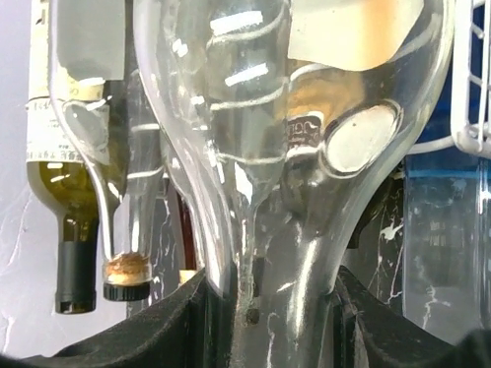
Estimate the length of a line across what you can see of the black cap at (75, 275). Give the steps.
Real span ~ 5.6 cm
Opposite edges: (75, 242), (75, 313)
Span in pixels = 313 - 242 = 71 px
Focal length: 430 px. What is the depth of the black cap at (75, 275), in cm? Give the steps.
Distance = focal length * real span / span in pixels = 430 * 5.6 / 71 = 33.9 cm
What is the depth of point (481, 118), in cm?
11.4
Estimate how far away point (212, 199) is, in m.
0.118
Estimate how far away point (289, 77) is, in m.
0.114
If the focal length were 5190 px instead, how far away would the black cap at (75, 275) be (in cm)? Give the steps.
Distance = focal length * real span / span in pixels = 5190 * 5.6 / 71 = 409.4 cm
